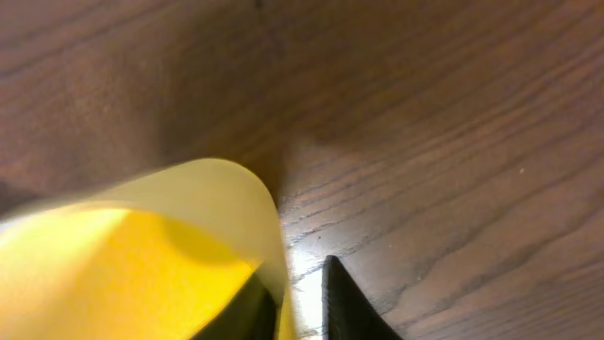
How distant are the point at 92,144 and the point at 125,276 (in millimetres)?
68

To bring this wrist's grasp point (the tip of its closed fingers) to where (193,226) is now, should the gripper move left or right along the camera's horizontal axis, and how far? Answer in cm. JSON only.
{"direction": "left", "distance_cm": 5.0}

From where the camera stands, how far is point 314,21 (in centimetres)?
13.2

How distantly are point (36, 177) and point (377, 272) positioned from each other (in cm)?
17.6

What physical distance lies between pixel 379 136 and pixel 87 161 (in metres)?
0.141

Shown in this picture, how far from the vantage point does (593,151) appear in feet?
0.450

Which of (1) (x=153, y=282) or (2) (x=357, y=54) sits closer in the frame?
(2) (x=357, y=54)

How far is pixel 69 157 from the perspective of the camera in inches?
5.81

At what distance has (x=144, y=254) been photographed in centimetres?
15.2

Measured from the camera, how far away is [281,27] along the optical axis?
13.3 centimetres

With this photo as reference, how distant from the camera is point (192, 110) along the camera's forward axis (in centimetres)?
14.1

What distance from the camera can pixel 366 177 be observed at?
0.471ft

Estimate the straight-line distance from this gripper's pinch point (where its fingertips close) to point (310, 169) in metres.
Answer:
0.060

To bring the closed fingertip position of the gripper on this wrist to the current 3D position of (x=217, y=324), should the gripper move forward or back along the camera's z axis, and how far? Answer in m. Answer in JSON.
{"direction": "back", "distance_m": 0.035}

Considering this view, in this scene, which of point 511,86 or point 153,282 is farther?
point 153,282

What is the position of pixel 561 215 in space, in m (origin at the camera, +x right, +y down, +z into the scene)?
(0.124, 0.022, 0.143)

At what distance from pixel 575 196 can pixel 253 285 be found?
6.11 inches

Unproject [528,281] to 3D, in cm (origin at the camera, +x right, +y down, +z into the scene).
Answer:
(11.3, 5.6, 15.0)

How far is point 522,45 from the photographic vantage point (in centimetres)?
13.0

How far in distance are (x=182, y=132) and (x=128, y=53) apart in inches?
1.66

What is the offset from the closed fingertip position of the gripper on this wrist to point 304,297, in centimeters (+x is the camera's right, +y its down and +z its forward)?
(0.3, 3.1, 6.2)

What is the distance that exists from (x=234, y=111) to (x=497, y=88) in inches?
4.63

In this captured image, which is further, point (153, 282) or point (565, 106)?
point (153, 282)

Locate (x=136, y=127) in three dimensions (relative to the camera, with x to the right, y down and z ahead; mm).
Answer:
(-77, -19, 144)

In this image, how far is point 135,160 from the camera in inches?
5.77
